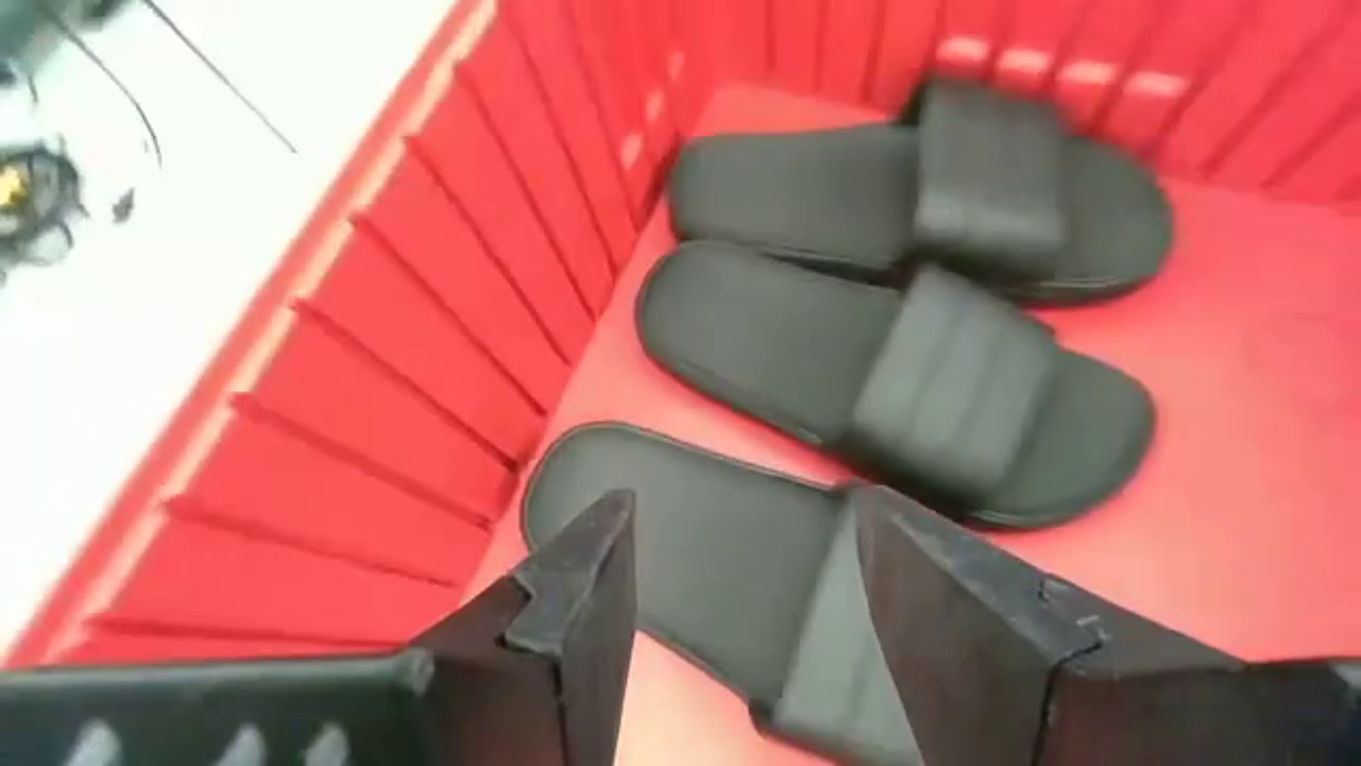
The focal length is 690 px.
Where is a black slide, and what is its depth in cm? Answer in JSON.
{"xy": [966, 188], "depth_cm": 32.3}
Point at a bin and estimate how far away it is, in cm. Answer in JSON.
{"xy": [313, 518], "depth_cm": 24.2}
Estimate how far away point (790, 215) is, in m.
0.36
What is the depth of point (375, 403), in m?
0.25
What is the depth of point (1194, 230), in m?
0.36
